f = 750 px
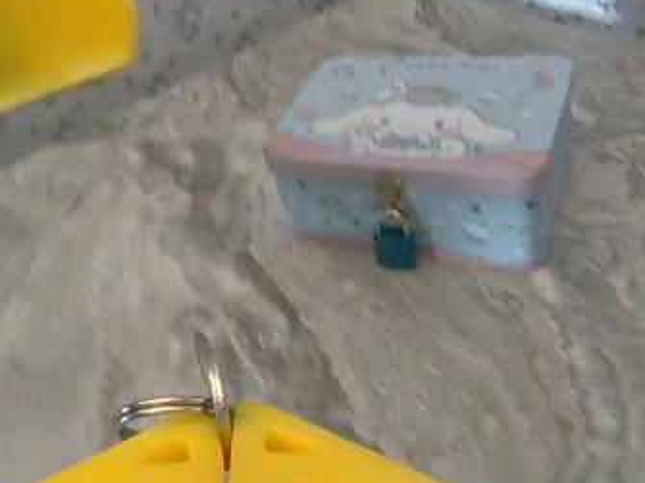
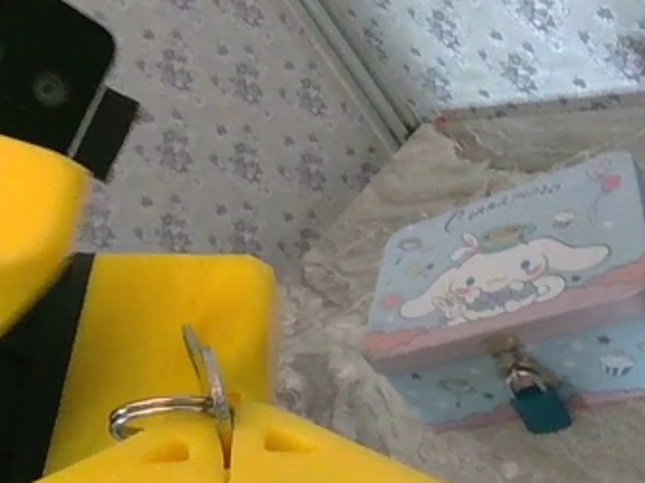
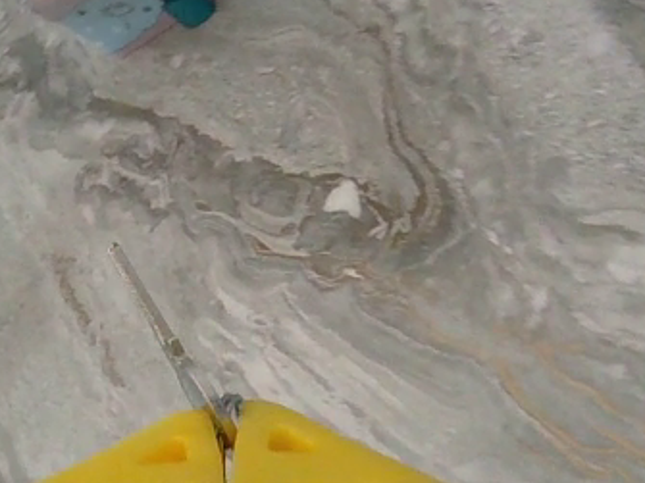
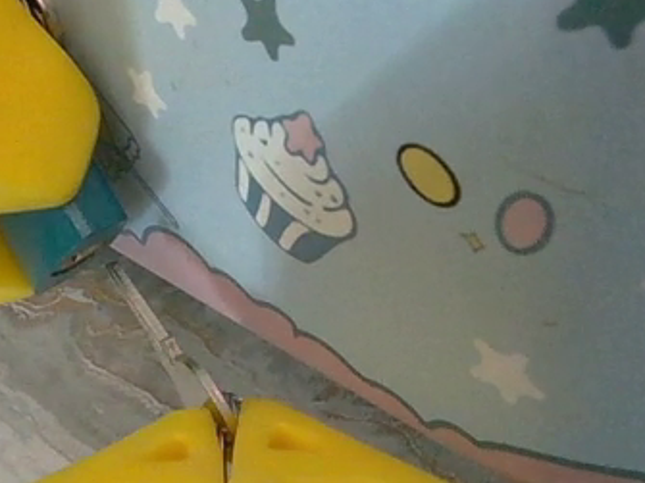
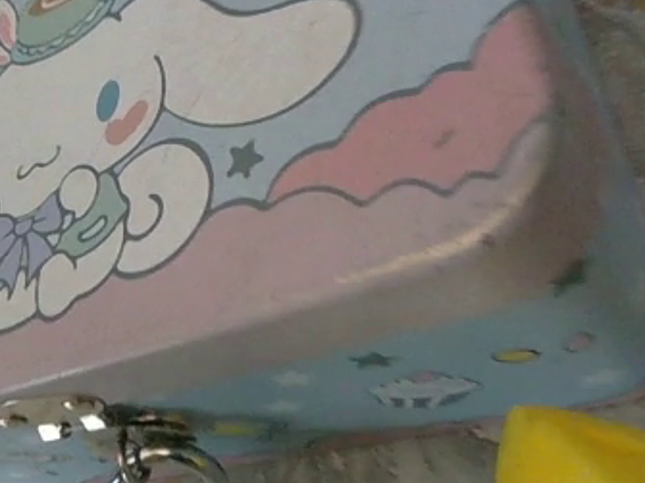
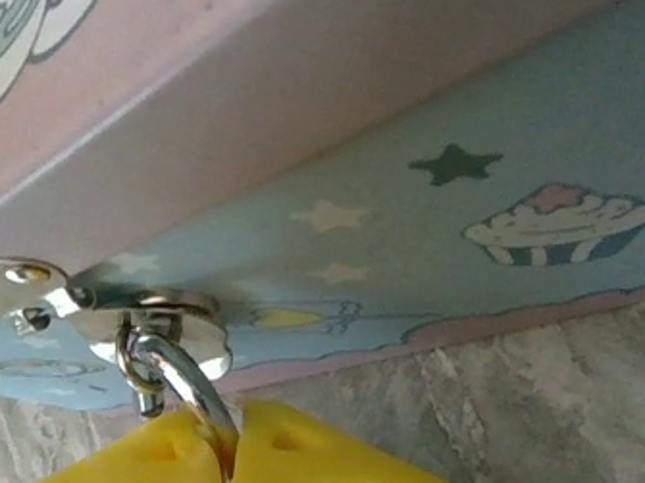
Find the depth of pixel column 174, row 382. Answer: 3.5 inches
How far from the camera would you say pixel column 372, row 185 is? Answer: 2.7 inches
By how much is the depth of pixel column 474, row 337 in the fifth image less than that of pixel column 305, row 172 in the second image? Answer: 30.1 inches
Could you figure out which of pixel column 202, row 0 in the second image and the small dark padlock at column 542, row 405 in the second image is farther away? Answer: pixel column 202, row 0 in the second image
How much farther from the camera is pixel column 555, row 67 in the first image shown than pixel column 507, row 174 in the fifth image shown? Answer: 16.3 inches
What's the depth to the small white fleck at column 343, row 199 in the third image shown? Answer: 14.2 inches
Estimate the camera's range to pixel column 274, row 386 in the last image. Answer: 5.5 inches
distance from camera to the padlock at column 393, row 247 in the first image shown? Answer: 18.8 inches
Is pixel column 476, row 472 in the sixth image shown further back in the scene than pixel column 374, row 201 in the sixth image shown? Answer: yes
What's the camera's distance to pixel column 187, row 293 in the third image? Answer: 15.9 inches
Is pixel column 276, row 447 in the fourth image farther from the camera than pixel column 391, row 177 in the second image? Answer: no
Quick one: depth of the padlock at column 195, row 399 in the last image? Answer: 3.4 inches
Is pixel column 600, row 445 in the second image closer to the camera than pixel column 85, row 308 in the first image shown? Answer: yes
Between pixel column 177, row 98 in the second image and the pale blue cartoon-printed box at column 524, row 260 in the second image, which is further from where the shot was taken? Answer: pixel column 177, row 98 in the second image
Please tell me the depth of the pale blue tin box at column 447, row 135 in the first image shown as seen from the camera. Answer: 18.2 inches
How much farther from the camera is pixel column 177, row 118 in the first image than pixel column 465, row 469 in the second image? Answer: 8.3 inches
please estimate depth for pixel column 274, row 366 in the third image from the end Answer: 6.7 inches
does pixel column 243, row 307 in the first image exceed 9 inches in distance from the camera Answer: yes
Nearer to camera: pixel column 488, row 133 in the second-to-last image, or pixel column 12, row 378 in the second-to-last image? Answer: pixel column 488, row 133 in the second-to-last image
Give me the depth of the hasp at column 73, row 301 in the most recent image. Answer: 3.4 inches
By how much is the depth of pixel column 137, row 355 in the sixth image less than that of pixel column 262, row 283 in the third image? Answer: 11.2 inches
